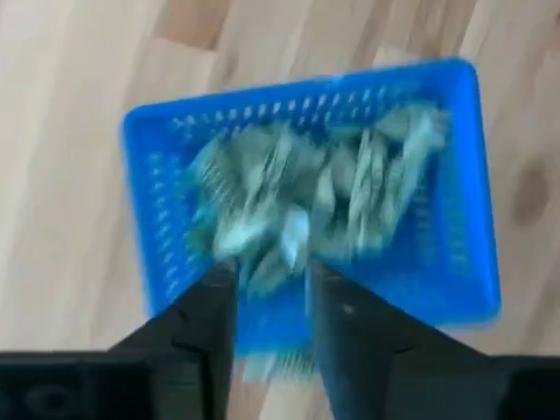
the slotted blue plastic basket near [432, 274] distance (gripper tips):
118 millimeters
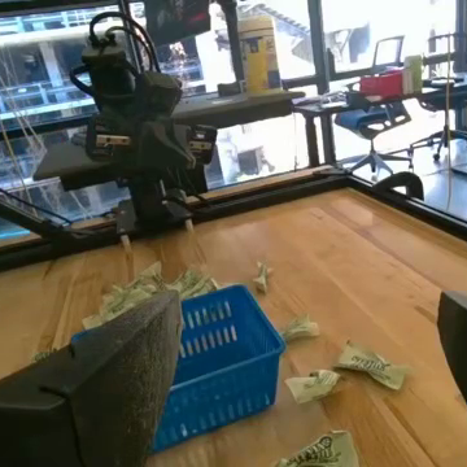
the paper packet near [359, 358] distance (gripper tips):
278 millimeters
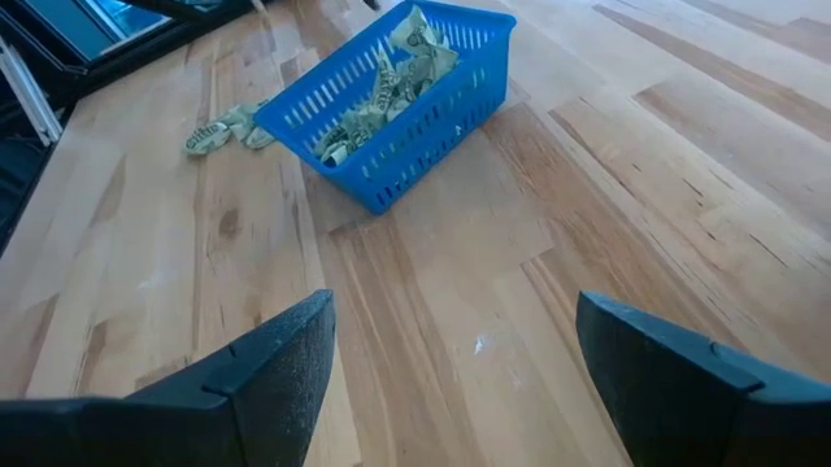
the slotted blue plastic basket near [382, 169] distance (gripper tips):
163 millimeters
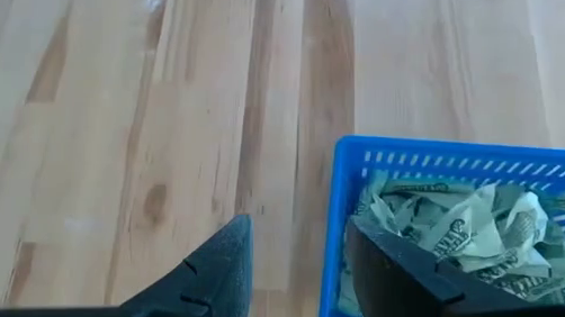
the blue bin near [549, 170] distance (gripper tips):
185 millimeters
